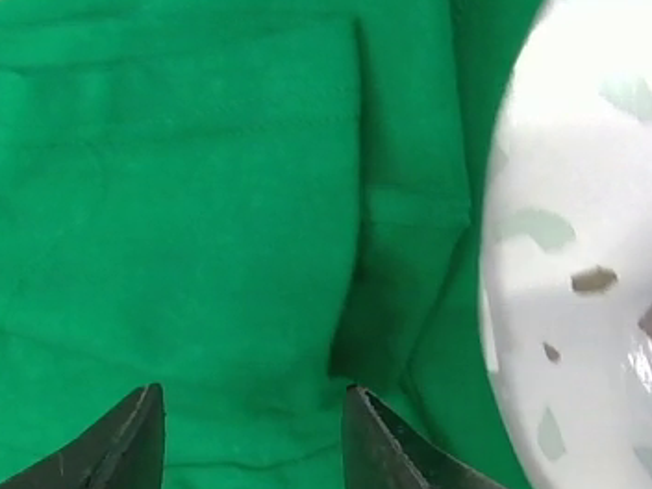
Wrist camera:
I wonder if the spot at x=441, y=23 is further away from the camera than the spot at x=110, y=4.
no

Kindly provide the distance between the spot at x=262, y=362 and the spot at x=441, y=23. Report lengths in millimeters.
Around 94 mm.

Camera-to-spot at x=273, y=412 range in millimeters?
The spot at x=273, y=412 sits about 202 mm away.

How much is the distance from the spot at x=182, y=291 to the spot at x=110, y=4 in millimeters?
Straight line: 84 mm.

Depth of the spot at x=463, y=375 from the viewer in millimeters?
Close to 195 mm.

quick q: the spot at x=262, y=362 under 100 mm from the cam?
no

